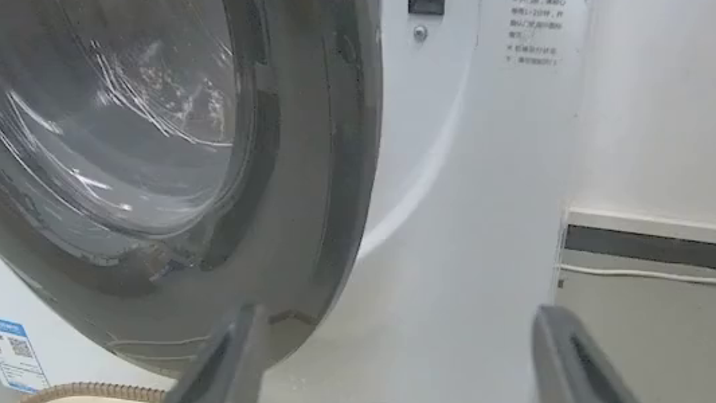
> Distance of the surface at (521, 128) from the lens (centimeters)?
41.2 cm
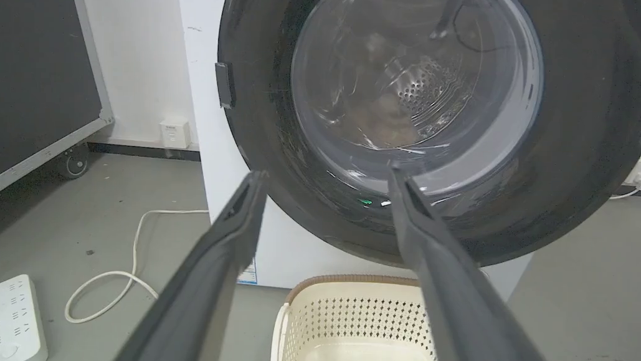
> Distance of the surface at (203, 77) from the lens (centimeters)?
44.2 cm
